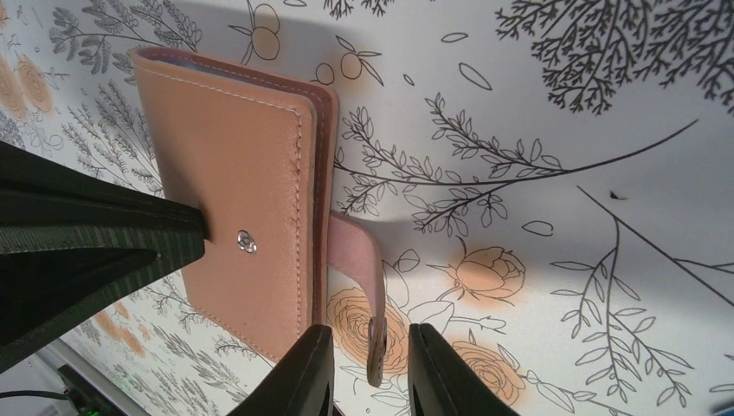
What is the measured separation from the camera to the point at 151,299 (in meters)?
0.239

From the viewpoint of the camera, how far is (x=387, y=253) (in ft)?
0.387

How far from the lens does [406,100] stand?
9.4cm

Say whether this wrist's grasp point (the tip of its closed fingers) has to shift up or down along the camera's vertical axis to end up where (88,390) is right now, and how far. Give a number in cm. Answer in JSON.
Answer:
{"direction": "down", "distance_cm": 17.9}

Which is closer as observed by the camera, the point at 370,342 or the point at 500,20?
the point at 500,20

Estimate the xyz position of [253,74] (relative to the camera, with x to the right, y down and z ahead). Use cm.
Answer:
(-3.5, -4.2, 11.3)

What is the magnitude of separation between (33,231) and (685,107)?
0.498 ft

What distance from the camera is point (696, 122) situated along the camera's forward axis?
67 mm

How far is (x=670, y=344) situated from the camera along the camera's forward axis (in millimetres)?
85

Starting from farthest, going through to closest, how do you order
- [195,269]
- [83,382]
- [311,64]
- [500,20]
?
[83,382] → [195,269] → [311,64] → [500,20]

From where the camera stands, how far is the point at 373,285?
0.124m

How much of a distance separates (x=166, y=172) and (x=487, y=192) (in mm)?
111

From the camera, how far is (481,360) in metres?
0.117

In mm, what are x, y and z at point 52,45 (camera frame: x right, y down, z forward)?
(-147, -77, 171)

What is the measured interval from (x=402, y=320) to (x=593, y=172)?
7.6 centimetres

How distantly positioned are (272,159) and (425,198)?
0.142ft

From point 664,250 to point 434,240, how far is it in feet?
0.172

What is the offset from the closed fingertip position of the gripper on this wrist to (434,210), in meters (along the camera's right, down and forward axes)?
(0.016, -0.034, 0.007)

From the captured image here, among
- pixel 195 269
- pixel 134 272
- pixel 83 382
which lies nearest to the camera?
pixel 134 272

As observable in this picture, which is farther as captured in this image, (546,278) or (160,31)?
(160,31)

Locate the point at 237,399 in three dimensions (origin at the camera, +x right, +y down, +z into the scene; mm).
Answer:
(-83, 119, 234)

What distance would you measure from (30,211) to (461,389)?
117mm

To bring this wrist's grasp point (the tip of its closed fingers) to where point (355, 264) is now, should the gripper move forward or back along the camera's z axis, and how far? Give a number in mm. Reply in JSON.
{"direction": "forward", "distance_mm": 30}

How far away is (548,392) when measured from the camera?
10.8cm

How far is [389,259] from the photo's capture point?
119mm

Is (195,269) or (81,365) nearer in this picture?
(195,269)

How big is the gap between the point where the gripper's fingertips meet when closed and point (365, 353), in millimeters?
55
